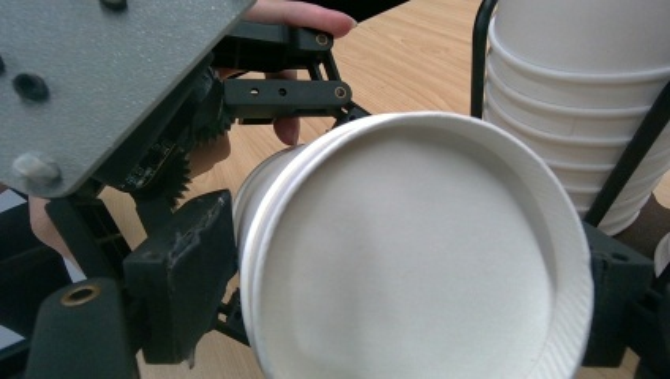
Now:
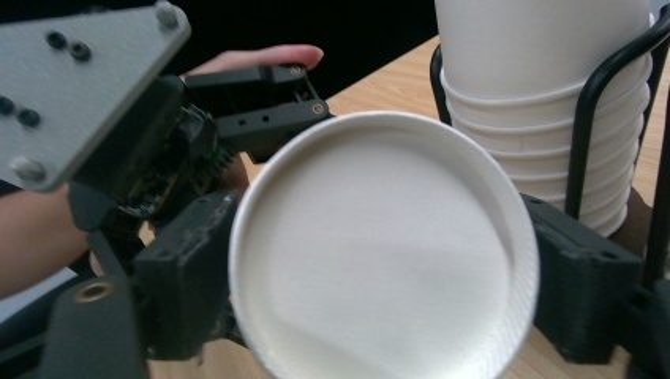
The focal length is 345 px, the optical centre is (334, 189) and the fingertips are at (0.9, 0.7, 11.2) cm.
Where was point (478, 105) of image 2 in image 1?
[532, 73]
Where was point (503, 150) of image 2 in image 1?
[547, 132]
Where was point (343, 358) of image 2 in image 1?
out of view
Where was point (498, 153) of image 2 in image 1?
[540, 134]
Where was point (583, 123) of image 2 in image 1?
[659, 116]
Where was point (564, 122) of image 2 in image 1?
[635, 110]
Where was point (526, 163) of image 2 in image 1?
[571, 149]
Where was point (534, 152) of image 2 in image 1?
[585, 139]
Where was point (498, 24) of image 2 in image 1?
out of view
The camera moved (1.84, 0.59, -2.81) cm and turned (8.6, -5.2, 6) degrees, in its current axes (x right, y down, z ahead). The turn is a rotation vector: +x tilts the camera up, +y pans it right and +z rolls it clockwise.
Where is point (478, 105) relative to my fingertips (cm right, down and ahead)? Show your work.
In image 1: (532, 73)
Lens distortion: small
Corrected for the turn = (532, 73) rotated by (-8.6, 5.2, -6) degrees = (555, 102)
Disparity in x = 555 - 478 = 77 px
Pixels from centre = 555 - 334 = 221 px
Depth = (focal length * move right - pixels from centre * move ahead) / disparity = (345 * 1.84 - 221 * (-2.81)) / 77 = (634.8 - (-621.01)) / 77 = 1255.81 / 77 = 16.3 cm
Right of the camera = (x - centre x) * depth / focal length = (478 - 334) * 16.3 / 345 = 6.8 cm
Down from the camera = (y - centre y) * depth / focal length = (105 - 189) * 16.3 / 345 = -4.0 cm
Offset = (right, down, depth) - fingertips = (6.8, -4.0, 16.3) - (0.9, 0.7, 11.2) = (5.9, -4.7, 5.1) cm
Between the fingers? no
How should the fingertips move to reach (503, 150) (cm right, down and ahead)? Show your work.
In image 1: (547, 132)
Lens distortion: small
Corrected for the turn = (547, 132) rotated by (-8.6, 5.2, -6) degrees = (583, 158)
Disparity in x = 583 - 503 = 80 px
Pixels from centre = 583 - 334 = 249 px
Depth = (focal length * move right - pixels from centre * move ahead) / disparity = (345 * 1.84 - 249 * (-2.81)) / 80 = (634.8 - (-699.69)) / 80 = 1334.49 / 80 = 16.7 cm
Right of the camera = (x - centre x) * depth / focal length = (503 - 334) * 16.7 / 345 = 8.2 cm
Down from the camera = (y - centre y) * depth / focal length = (150 - 189) * 16.7 / 345 = -1.9 cm
Offset = (right, down, depth) - fingertips = (8.2, -1.9, 16.7) - (0.9, 0.7, 11.2) = (7.3, -2.6, 5.5) cm
Between the fingers? no
